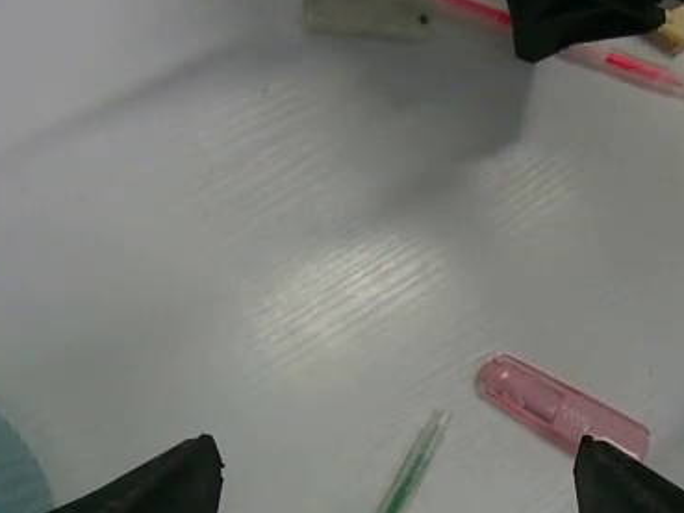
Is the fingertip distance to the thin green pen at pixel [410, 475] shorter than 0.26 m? Yes.
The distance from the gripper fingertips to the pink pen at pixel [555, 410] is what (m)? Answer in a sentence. The distance from the fingertips to the pink pen at pixel [555, 410] is 0.190 m.
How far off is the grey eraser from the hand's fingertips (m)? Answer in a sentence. From the end effector fingertips to the grey eraser it is 0.247 m.
